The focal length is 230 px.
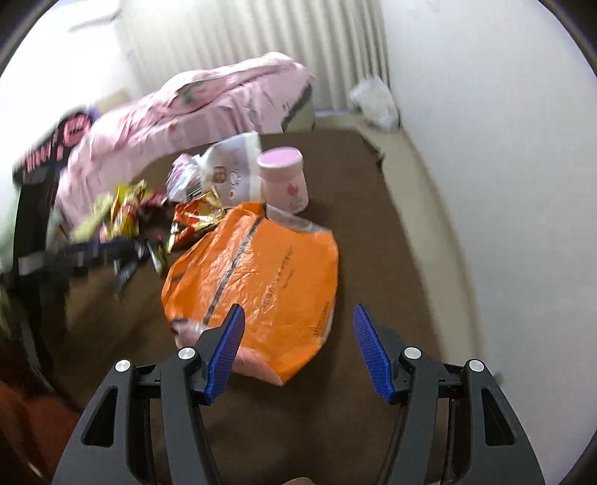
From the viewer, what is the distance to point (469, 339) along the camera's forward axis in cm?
53.1

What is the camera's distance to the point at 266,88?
72.2 centimetres

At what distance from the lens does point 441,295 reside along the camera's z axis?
2.153ft

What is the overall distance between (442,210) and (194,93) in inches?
40.98

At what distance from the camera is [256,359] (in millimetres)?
121

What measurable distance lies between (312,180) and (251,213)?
0.152 metres

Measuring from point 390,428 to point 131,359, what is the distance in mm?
226

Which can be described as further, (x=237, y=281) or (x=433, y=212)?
(x=433, y=212)

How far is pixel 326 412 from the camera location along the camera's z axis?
126 millimetres

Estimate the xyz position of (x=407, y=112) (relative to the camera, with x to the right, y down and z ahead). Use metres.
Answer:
(0.734, -0.931, 1.231)

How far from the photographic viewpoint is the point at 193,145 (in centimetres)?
58.7

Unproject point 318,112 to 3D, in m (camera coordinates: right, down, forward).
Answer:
(0.197, -1.384, 2.020)

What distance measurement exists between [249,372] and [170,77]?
302.3 cm

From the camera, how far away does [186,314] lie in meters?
0.135

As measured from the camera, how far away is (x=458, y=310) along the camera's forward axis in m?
0.605

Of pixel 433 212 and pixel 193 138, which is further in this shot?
pixel 433 212

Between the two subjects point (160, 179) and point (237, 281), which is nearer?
point (237, 281)

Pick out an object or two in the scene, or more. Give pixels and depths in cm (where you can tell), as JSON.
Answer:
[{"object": "pink cup", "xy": [286, 179], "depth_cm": 23.4}, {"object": "orange bag", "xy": [258, 284], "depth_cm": 15.5}, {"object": "white pouch", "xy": [231, 172], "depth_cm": 26.7}, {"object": "white wall", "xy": [504, 187]}]
